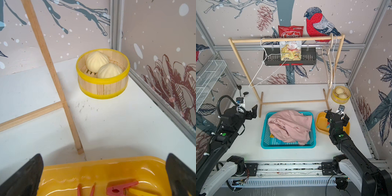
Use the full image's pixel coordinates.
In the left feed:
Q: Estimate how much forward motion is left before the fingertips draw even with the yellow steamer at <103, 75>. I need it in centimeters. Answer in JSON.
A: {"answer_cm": 25.3}
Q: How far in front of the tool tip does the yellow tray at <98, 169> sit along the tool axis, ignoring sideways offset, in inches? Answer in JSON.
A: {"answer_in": 2.2}
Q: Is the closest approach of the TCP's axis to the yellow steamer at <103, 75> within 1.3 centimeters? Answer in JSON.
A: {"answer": false}
